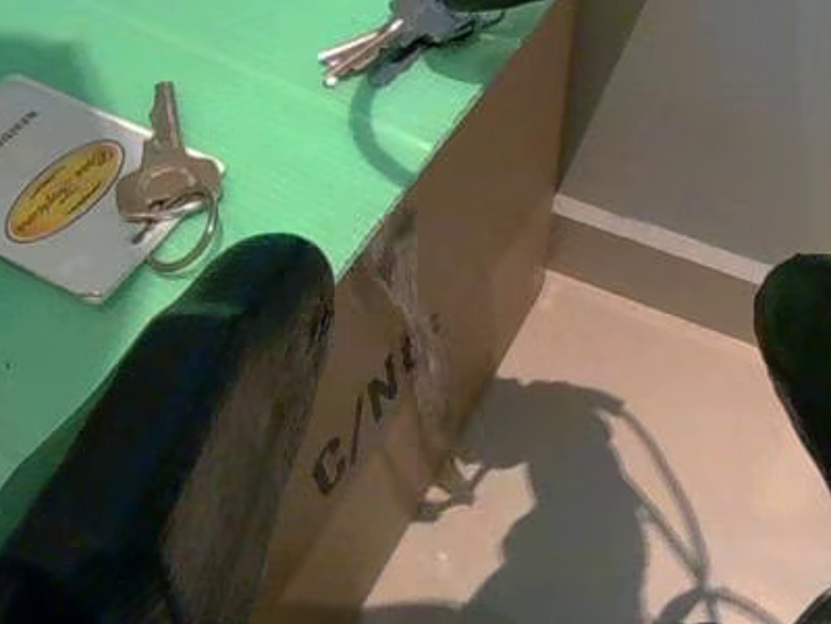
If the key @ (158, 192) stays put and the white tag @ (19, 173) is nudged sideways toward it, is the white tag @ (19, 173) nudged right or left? right
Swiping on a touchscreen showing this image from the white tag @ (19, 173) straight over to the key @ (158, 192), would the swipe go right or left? right
